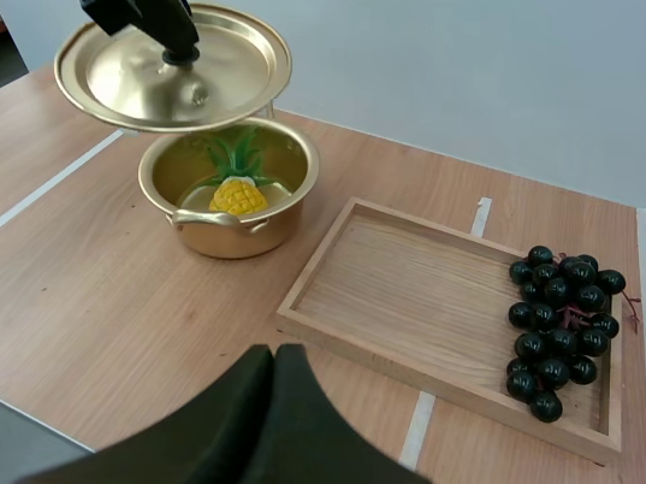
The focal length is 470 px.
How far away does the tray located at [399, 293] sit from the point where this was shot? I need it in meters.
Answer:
0.412 m
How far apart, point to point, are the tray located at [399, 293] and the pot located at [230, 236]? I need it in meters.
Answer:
0.156 m
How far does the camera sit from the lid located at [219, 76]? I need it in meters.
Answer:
0.353 m
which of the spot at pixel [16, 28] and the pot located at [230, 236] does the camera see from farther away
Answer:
the spot at pixel [16, 28]
